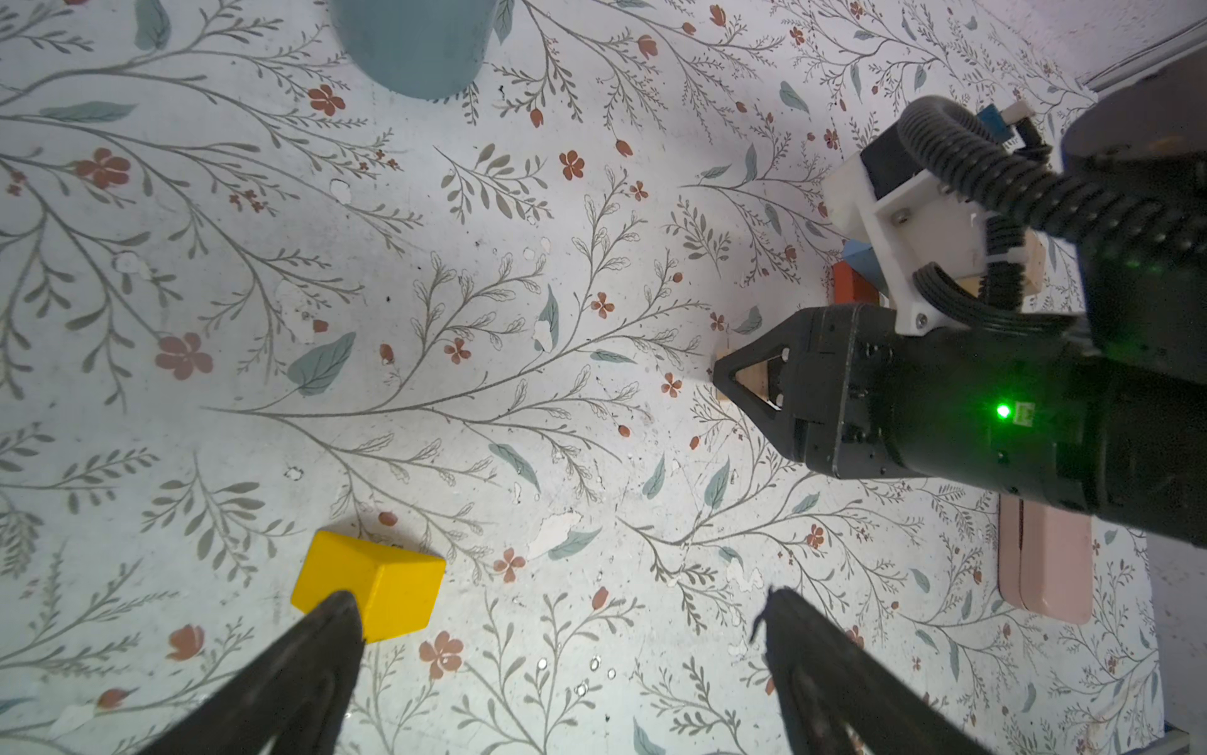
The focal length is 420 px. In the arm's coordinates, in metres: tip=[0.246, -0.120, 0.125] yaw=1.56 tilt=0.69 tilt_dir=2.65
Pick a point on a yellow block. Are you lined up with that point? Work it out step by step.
Yellow block: at (373, 582)
Spot straight below the gripper: (474, 517)
Offset right in the picture ≈ -0.043 m
Offset up in the picture ≈ -0.014 m
Picture right, in the arm's axes = (cos(yaw), sin(yaw)) = (cos(1.56), sin(1.56)) = (0.011, 1.000)
Picture up, in the arm's axes = (-sin(yaw), cos(yaw)) = (-1.000, 0.011)
Move = offset right * picture right + offset up * picture up = -0.043 * (0.011, 1.000) + (-0.014) * (-1.000, 0.011) = (0.014, -0.043) m
Target = tip + move = (0.246, -0.120) + (0.014, -0.043) = (0.260, -0.163) m
Length of the move = sqrt(0.014^2 + (-0.043)^2) = 0.045 m
Lined up (within 0.02 m)? 0.045 >= 0.02, so no
